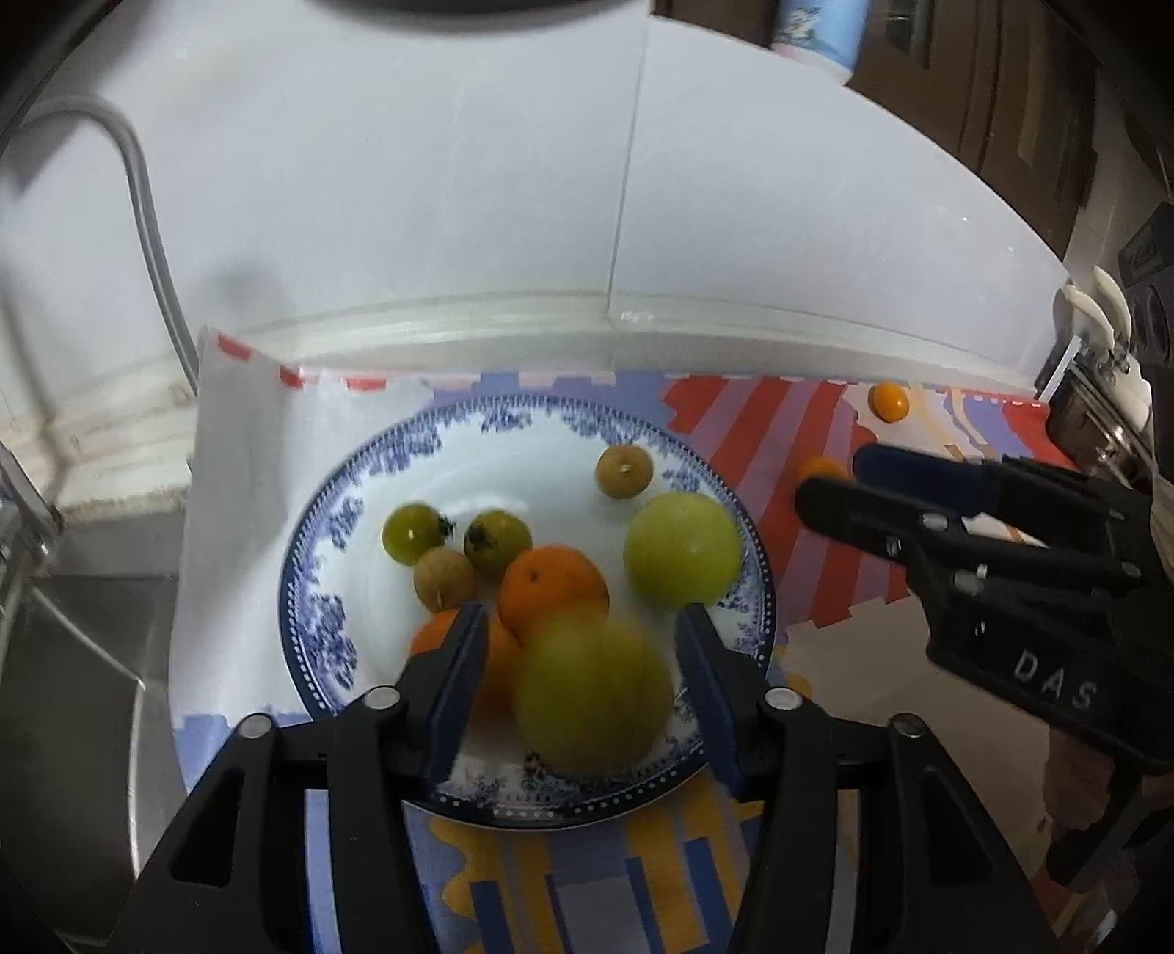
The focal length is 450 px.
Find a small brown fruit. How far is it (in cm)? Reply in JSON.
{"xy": [625, 465], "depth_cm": 21.4}
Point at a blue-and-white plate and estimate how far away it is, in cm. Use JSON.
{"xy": [523, 455], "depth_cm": 23.8}
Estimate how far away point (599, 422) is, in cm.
25.4
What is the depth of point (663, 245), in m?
0.244
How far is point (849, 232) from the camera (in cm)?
24.4
